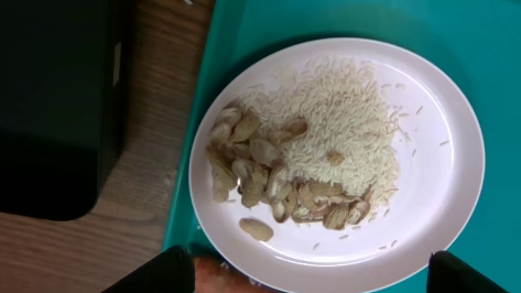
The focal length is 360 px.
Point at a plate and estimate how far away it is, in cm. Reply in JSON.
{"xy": [356, 264], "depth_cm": 27.2}
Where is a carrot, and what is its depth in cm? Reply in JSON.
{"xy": [226, 288], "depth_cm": 25.8}
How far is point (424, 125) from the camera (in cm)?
23.1
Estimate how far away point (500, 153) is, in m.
0.248
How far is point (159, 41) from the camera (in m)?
0.209
